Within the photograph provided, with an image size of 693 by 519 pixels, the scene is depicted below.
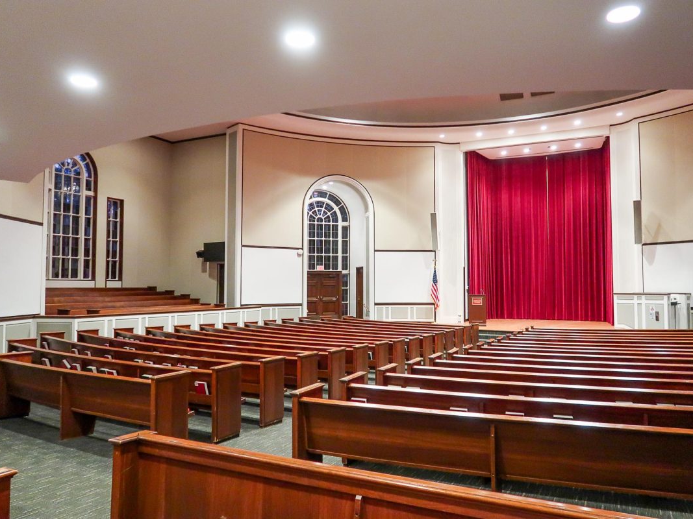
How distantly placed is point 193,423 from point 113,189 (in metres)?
9.74

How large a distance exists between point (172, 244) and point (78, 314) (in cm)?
538

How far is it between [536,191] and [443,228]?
11.0ft

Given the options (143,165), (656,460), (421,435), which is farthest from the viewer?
(143,165)

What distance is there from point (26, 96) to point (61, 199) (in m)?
8.00

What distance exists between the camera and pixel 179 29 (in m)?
3.29

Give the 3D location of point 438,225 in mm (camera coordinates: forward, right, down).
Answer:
(13546, 2611, -963)

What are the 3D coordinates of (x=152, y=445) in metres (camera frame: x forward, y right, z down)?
(1.95, -0.78, 0.74)

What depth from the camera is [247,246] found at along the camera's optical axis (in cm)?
1213

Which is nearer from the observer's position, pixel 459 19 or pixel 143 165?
pixel 459 19

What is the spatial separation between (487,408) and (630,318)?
10060 millimetres

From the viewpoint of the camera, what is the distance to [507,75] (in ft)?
13.8

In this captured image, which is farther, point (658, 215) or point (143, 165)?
point (143, 165)

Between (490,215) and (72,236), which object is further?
(490,215)

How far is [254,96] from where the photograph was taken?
4.66 metres

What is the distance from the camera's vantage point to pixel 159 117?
5182mm

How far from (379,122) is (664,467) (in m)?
11.7

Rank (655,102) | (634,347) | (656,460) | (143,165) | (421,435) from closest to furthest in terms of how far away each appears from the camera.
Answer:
1. (656,460)
2. (421,435)
3. (634,347)
4. (655,102)
5. (143,165)

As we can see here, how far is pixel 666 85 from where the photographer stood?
177 inches

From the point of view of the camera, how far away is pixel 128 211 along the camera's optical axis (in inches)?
497

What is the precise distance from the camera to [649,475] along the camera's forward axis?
204 centimetres

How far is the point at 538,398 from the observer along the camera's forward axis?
265 cm

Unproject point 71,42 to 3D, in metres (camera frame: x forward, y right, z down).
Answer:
(3.44, -1.92, -1.52)
